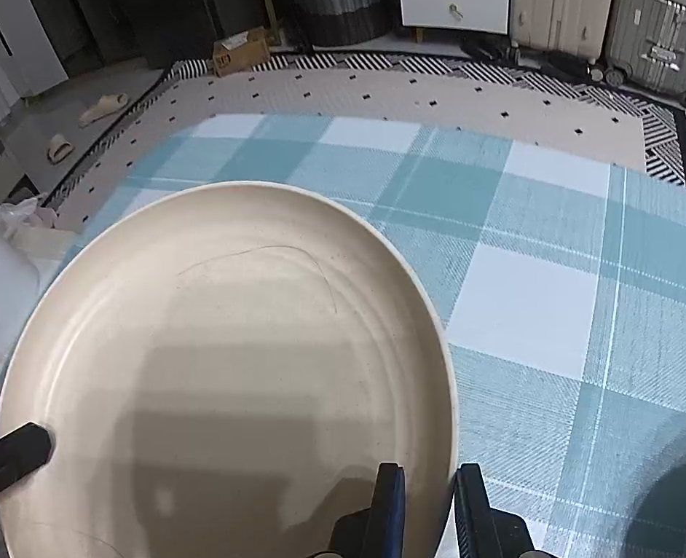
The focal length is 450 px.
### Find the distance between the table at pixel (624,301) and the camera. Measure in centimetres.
23.7 centimetres, roughly.

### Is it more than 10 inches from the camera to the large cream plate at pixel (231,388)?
No

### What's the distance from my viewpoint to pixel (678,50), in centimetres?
Depth: 103.6 centimetres.

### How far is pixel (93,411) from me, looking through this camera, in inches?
I'd say 7.0 inches.

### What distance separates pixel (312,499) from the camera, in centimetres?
It's about 14.1 centimetres away.

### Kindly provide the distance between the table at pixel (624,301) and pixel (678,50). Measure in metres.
It comes to 1.451 metres.

